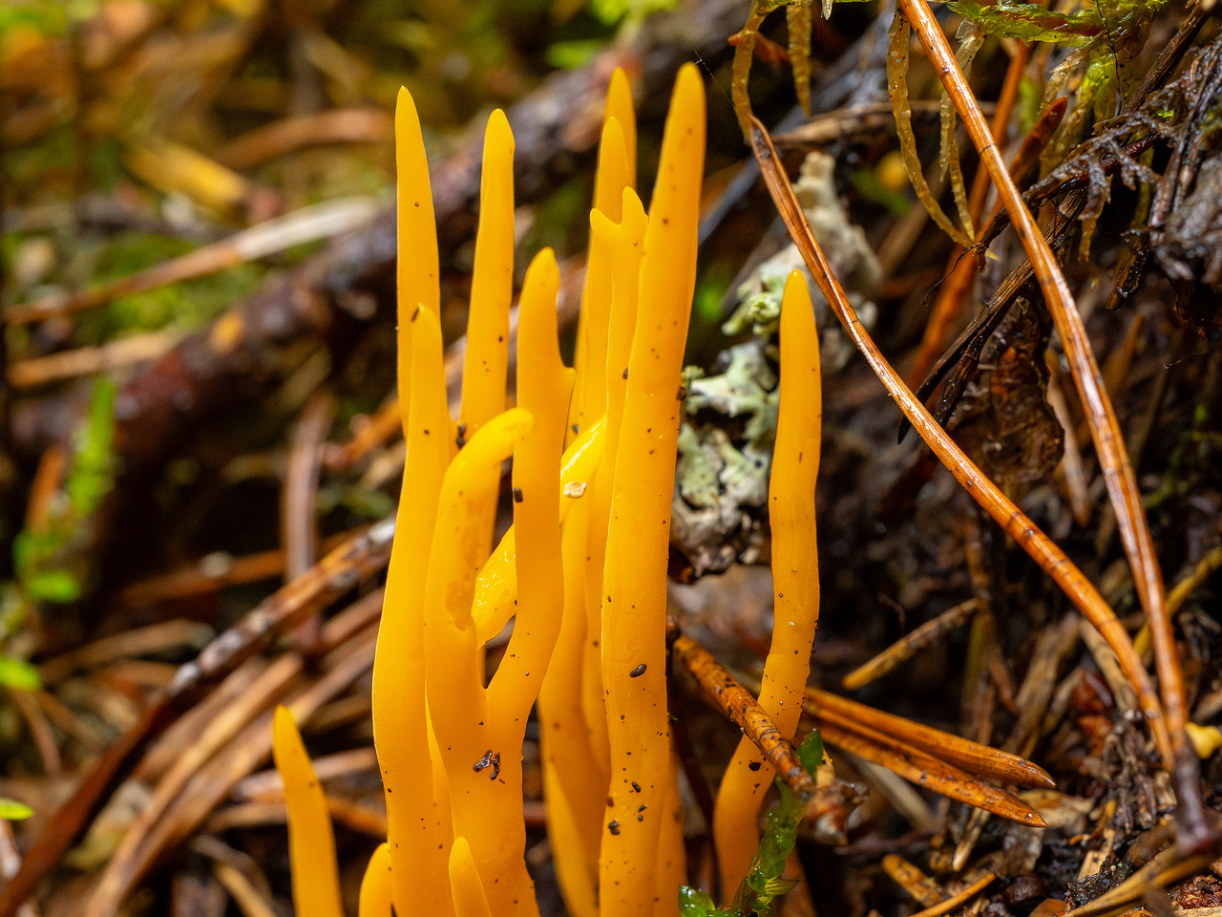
Is pixel <710, 427> at a shallower depth than the brown pine needle at <956, 458>? No
So how far is the glossy yellow stalk at <787, 579> from the brown pine needle at <956, 458> in inches? Approx. 0.6 inches
distance camera the glossy yellow stalk at <787, 579>
(in inches) Approx. 3.1 inches
Measure pixel <710, 427> to pixel <1169, 399>, straight line. (in inches) Approx. 1.6 inches
In this picture, how far from the camera is pixel <1169, 399> in inches? Approx. 3.9 inches
Is the separation between pixel <1169, 537> and the camera under 5.5 inches? Yes
Looking at this photo, what's the depth of pixel <1206, 586> in inches? Approx. 3.7 inches
Judging from the image, how far is pixel <1206, 586> from pixel <1169, 537> in inches? Approx. 0.2 inches
